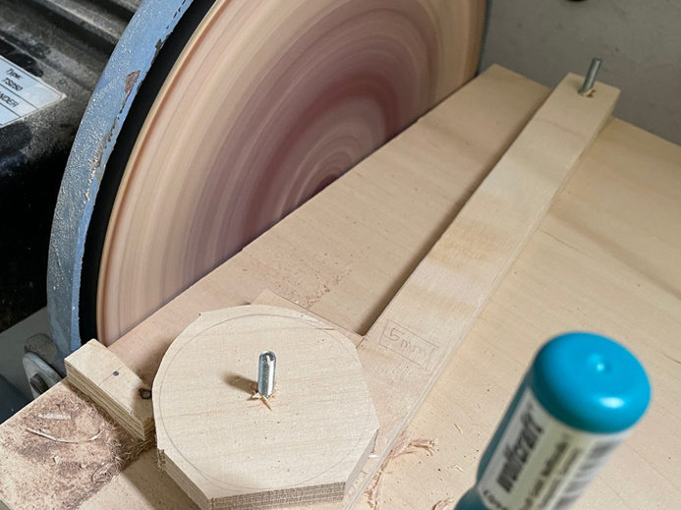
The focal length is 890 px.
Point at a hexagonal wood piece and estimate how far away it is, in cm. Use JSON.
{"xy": [255, 426], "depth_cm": 37.3}
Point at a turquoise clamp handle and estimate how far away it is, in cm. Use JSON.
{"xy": [542, 457], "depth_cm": 25.4}
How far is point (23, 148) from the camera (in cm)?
45.7
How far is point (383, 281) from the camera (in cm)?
48.6
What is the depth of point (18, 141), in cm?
45.9
